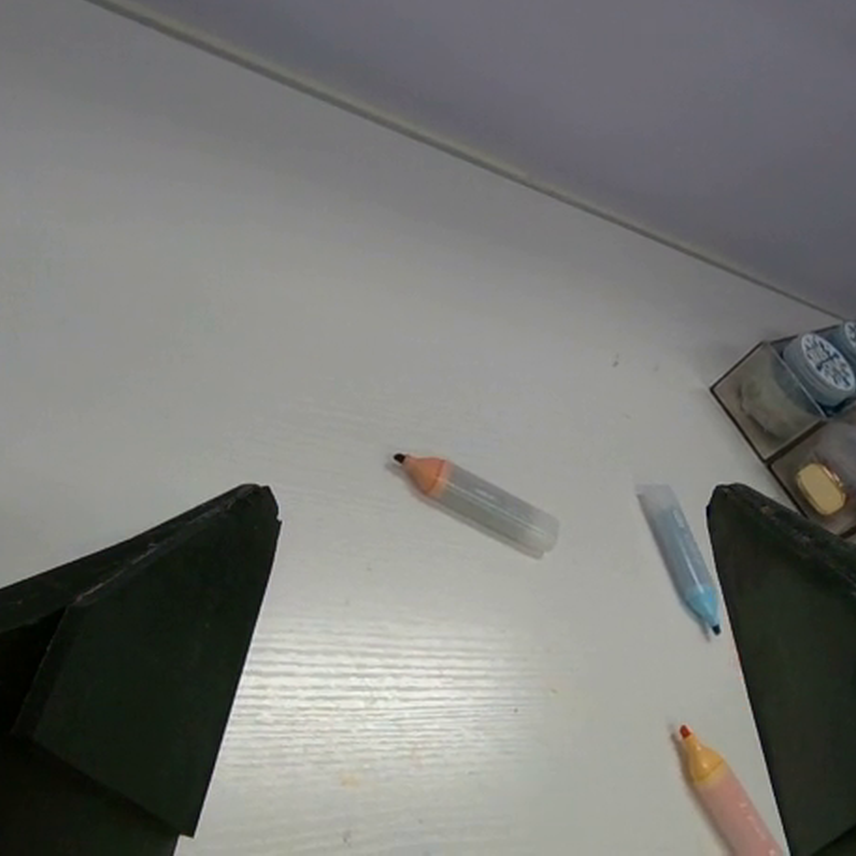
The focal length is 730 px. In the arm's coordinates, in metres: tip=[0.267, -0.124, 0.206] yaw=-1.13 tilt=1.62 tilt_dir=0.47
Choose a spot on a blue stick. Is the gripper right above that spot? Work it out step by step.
Blue stick: pixel (683, 561)
Going straight down, the gripper lands at: (241, 767)
Error right in the image: about 0.236 m
Error up in the image: about 0.155 m
Image right, in the arm's axes = (cos(yaw), sin(yaw)) = (cos(-1.13), sin(-1.13)) = (0.427, -0.904)
Image up, in the arm's axes = (-sin(yaw), cos(yaw)) = (0.904, 0.427)
Move = error right * image right + error up * image up = 0.236 * (0.427, -0.904) + 0.155 * (0.904, 0.427) = (0.241, -0.147) m
Target = tip + move = (0.267, -0.124) + (0.241, -0.147) = (0.508, -0.271) m
Distance to move = sqrt(0.241^2 + (-0.147)^2) = 0.282 m
Lined up (within 0.02 m)? 0.282 >= 0.02, so no
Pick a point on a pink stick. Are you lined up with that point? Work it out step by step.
Pink stick: pixel (729, 800)
Going straight down, the gripper lands at: (241, 767)
Error right in the image: about 0.243 m
Error up in the image: about 0.017 m, after correcting for the viewing angle (in raw pixels, the point is below the landing spot)
Image right, in the arm's axes = (cos(yaw), sin(yaw)) = (cos(-1.13), sin(-1.13)) = (0.427, -0.904)
Image up, in the arm's axes = (-sin(yaw), cos(yaw)) = (0.904, 0.427)
Move = error right * image right + error up * image up = 0.243 * (0.427, -0.904) + 0.017 * (0.904, 0.427) = (0.119, -0.212) m
Target = tip + move = (0.267, -0.124) + (0.119, -0.212) = (0.386, -0.336) m
Distance to move = sqrt(0.119^2 + (-0.212)^2) = 0.243 m
Lined up (within 0.02 m)? 0.243 >= 0.02, so no
